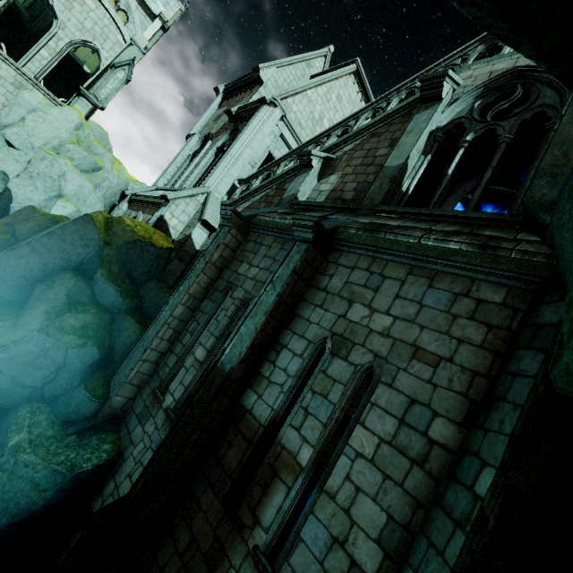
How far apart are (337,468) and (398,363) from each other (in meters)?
1.69

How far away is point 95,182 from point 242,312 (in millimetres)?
13742

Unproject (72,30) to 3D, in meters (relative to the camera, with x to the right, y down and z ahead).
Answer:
(-13.68, -16.31, 18.28)

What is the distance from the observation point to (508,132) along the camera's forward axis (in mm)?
6324

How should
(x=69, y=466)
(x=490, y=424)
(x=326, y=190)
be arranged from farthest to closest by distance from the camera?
(x=326, y=190) → (x=69, y=466) → (x=490, y=424)

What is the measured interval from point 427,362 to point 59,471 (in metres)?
7.22

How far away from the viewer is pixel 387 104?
9633 mm

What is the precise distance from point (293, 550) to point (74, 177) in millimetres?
17304

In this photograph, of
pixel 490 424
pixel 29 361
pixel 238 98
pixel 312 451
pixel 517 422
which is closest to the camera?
pixel 517 422

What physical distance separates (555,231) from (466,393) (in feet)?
7.52

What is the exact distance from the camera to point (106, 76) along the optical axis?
1627 cm

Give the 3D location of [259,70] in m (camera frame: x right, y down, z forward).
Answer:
(-1.53, -12.10, 16.03)

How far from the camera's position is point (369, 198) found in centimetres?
715

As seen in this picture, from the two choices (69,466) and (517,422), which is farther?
(69,466)

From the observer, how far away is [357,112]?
9.98 meters

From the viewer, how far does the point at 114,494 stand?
5.95m

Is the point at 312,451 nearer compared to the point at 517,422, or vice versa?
the point at 517,422

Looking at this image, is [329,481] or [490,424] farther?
[329,481]

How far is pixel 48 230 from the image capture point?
304 inches

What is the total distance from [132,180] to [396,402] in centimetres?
1869

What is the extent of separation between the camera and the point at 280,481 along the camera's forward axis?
4.29m

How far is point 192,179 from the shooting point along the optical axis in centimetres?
1491

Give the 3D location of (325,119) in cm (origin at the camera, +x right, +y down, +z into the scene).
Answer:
(215, -922, 1583)
